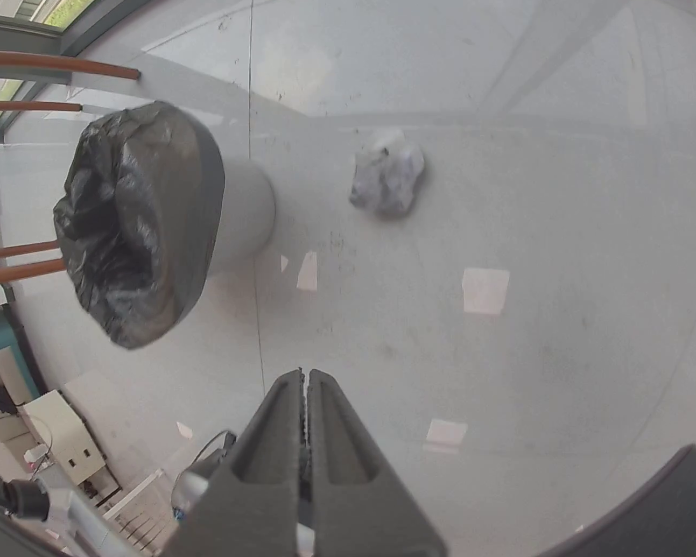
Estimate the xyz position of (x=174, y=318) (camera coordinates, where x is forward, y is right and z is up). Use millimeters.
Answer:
(250, -172, -45)

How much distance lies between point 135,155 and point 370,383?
46.7cm

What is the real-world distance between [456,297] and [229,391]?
52.1 centimetres

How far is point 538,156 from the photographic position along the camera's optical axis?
1.008 feet

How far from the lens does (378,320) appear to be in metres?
0.44

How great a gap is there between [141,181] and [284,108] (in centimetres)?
27.3

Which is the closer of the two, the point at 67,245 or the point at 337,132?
the point at 67,245

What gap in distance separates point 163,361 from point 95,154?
2.028 feet

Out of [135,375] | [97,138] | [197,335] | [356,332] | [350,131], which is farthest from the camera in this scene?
[135,375]

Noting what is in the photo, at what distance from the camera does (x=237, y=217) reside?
1.091 feet

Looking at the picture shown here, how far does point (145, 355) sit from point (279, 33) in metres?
0.86

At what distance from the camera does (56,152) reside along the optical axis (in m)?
0.59

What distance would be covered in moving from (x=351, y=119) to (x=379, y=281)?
0.24m

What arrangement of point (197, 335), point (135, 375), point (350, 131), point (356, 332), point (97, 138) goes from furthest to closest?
1. point (135, 375)
2. point (197, 335)
3. point (356, 332)
4. point (350, 131)
5. point (97, 138)

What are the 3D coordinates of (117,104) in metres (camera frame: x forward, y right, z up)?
(0.453, -0.557, 0.410)

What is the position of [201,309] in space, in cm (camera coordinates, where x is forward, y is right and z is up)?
(55.1, -31.1, -7.3)

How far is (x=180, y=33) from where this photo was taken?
14.14 inches

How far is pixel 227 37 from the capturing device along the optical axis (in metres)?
0.34

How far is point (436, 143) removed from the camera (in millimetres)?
335

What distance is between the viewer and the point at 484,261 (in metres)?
0.37

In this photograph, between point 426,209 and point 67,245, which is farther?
point 426,209

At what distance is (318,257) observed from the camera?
0.43 metres

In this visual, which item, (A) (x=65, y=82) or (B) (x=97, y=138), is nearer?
(B) (x=97, y=138)
